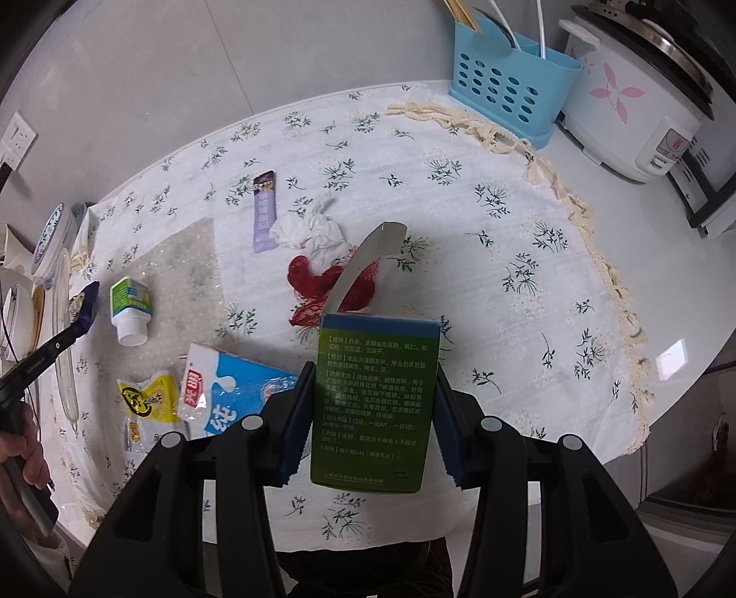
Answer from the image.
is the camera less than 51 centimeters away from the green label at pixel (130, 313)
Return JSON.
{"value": true}
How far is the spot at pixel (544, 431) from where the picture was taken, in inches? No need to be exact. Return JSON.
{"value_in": 7}
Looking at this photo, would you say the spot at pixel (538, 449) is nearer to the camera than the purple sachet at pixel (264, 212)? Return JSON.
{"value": true}
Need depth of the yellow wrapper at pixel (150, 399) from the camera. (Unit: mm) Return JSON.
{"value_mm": 205}
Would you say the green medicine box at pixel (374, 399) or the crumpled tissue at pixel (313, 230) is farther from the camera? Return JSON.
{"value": "crumpled tissue"}
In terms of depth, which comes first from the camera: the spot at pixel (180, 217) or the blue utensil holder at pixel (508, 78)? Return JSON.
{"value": "blue utensil holder at pixel (508, 78)"}
